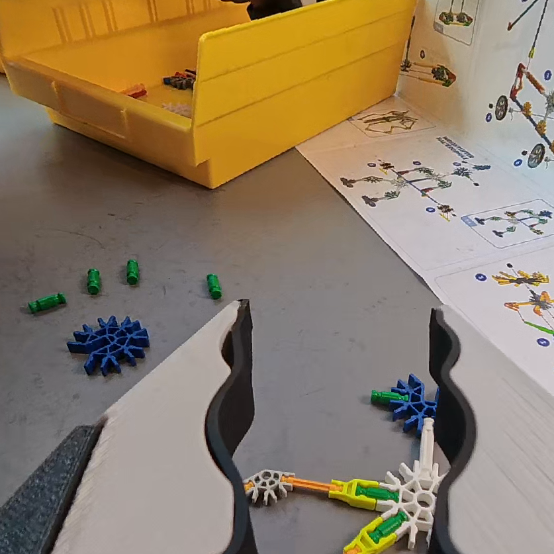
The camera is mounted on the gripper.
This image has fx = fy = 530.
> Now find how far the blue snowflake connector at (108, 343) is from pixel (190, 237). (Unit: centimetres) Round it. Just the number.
11
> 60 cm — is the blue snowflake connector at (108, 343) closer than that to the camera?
Yes.
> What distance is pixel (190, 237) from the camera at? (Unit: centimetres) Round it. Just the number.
36
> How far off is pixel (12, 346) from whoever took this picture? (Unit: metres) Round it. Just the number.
0.28
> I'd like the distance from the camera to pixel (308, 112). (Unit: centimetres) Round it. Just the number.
46
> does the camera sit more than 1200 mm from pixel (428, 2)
No.
